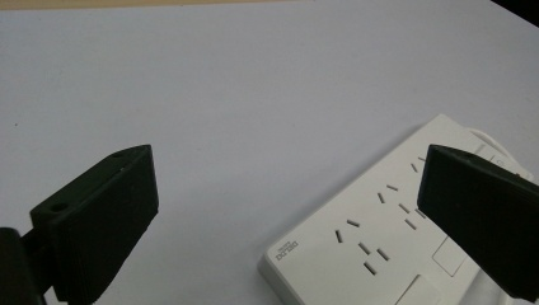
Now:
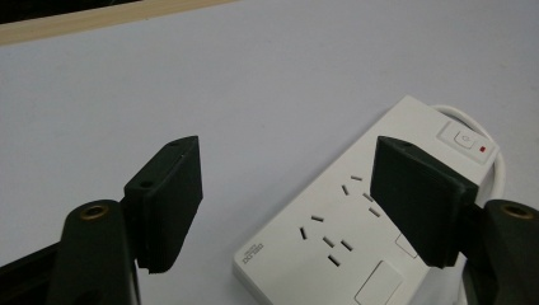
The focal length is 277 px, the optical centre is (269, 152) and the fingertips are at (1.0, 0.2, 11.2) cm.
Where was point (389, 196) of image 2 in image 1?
[448, 212]
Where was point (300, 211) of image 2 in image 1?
[336, 214]
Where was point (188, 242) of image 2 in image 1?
[211, 232]
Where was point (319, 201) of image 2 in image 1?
[355, 206]
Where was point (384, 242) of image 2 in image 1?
[421, 255]
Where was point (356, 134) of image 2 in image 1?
[387, 146]
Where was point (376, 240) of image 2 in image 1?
[413, 253]
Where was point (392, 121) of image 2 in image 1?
[425, 137]
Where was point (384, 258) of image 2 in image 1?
[421, 273]
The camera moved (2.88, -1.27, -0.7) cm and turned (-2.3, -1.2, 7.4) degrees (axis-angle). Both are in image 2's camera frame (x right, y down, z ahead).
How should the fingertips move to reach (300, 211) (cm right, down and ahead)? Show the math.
In image 1: (336, 214)
Lens distortion: small
Corrected for the turn = (336, 214) rotated by (2.3, 1.2, -7.4) degrees = (348, 193)
Disparity in x = 348 - 300 = 48 px
Pixels from centre = 348 - 269 = 79 px
Depth = (focal length * move right - pixels from centre * move ahead) / disparity = (277 * 2.88 - 79 * (-0.7)) / 48 = (797.76 - (-55.3)) / 48 = 853.06 / 48 = 17.8 cm
Right of the camera = (x - centre x) * depth / focal length = (300 - 269) * 17.8 / 277 = 2.0 cm
Down from the camera = (y - centre y) * depth / focal length = (211 - 152) * 17.8 / 277 = 3.8 cm
Offset = (right, down, depth) - fingertips = (2.0, 3.8, 17.8) - (1.0, 0.2, 11.2) = (1.0, 3.6, 6.6) cm
Would closing now pinch that exact spot? no
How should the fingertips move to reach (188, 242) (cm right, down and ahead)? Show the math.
In image 1: (211, 232)
Lens distortion: small
Corrected for the turn = (211, 232) rotated by (2.3, 1.2, -7.4) degrees = (228, 226)
Disparity in x = 228 - 188 = 40 px
Pixels from centre = 228 - 269 = -41 px
Depth = (focal length * move right - pixels from centre * move ahead) / disparity = (277 * 2.88 - (-41) * (-0.7)) / 40 = (797.76 - 28.7) / 40 = 769.06 / 40 = 19.2 cm
Right of the camera = (x - centre x) * depth / focal length = (188 - 269) * 19.2 / 277 = -5.6 cm
Down from the camera = (y - centre y) * depth / focal length = (242 - 152) * 19.2 / 277 = 6.2 cm
Offset = (right, down, depth) - fingertips = (-5.6, 6.2, 19.2) - (1.0, 0.2, 11.2) = (-6.6, 6.0, 8.0) cm
Would closing now pinch that exact spot? no
